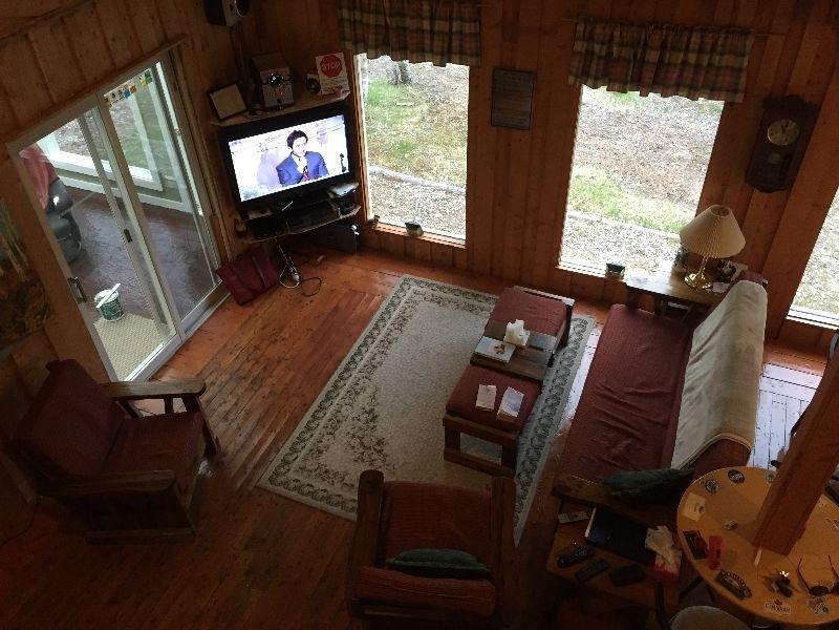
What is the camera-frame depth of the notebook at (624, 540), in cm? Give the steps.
Edge pixels: (586, 529), (654, 554)
True size across the view ~ 33.6 cm
Size in pixels = sqrt((654 - 586)**2 + (554 - 529)**2) = 72 px
Focal length ~ 670 px
Distance from the camera = focal length * true size / size in pixels = 670 * 33.6 / 72 = 312.7 cm
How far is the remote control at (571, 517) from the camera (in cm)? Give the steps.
Edge pixels: (557, 519), (589, 516)
True size across the view ~ 15.5 cm
Size in pixels = sqrt((589 - 557)**2 + (519 - 516)**2) = 32 px
Distance from the camera = focal length * true size / size in pixels = 670 * 15.5 / 32 = 324.5 cm
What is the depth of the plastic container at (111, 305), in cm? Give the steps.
Edge pixels: (115, 284), (115, 321)
True size across the view ~ 27.0 cm
Size in pixels = 321 - 284 = 37 px
Distance from the camera = focal length * true size / size in pixels = 670 * 27.0 / 37 = 488.9 cm
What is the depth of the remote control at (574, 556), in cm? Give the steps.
Edge pixels: (555, 563), (592, 549)
True size across the view ~ 17.7 cm
Size in pixels = sqrt((592 - 555)**2 + (563 - 549)**2) = 40 px
Distance from the camera = focal length * true size / size in pixels = 670 * 17.7 / 40 = 296.5 cm
